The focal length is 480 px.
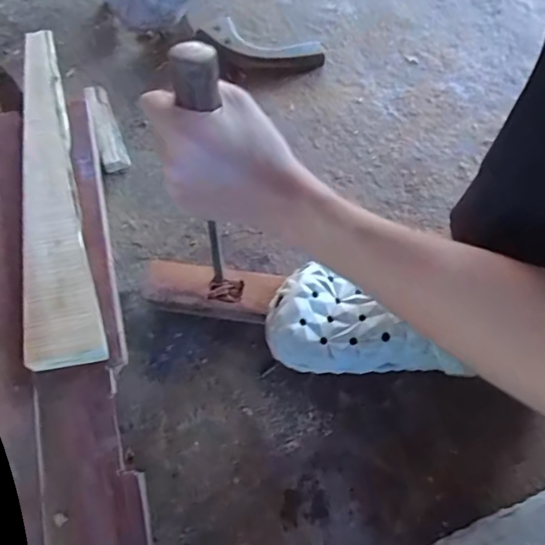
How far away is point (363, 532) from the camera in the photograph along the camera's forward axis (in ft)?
1.441

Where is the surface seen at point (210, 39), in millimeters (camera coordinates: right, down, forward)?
(-83, -309, 632)

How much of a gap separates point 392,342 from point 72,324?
0.272 m

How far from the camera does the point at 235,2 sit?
68.7 centimetres

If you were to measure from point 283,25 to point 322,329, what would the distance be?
18.91 inches

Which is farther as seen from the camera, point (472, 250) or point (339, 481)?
point (339, 481)

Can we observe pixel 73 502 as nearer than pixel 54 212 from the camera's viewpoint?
Yes

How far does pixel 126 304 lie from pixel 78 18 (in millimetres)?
432

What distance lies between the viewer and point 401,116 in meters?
0.622

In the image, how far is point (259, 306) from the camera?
0.478 m

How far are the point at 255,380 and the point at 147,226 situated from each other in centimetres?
21.6

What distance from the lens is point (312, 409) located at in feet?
1.569

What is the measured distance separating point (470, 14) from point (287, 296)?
0.551 metres

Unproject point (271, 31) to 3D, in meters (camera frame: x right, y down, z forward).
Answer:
(-0.002, -0.342, 0.674)

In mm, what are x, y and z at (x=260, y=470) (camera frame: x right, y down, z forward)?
(-11, 190, 457)

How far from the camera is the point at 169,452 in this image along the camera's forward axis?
1.508ft

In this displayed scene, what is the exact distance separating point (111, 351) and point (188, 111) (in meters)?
0.206

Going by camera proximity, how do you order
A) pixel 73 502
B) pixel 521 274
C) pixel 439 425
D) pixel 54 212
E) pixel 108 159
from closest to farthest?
pixel 521 274
pixel 73 502
pixel 54 212
pixel 439 425
pixel 108 159

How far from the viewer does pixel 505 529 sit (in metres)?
0.393

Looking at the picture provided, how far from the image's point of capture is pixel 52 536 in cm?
35.6

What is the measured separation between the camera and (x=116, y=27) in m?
0.666

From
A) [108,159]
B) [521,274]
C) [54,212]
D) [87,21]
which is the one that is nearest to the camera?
[521,274]
